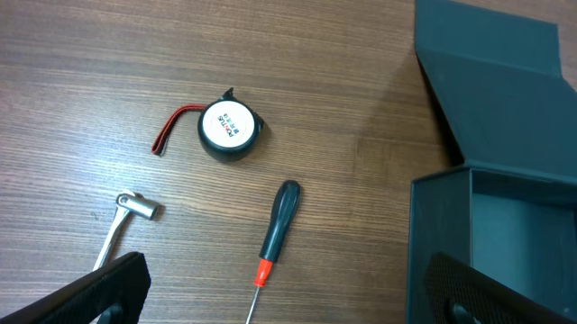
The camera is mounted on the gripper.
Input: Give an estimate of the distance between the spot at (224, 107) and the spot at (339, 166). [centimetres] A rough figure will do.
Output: 13 cm.
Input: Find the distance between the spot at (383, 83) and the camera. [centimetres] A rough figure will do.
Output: 33 cm.
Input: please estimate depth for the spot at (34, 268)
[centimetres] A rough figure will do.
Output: 24 cm.
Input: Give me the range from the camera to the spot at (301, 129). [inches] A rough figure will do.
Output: 12 in.
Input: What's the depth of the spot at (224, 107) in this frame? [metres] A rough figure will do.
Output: 0.26 m.
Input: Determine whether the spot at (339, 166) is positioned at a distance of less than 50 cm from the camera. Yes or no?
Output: Yes.
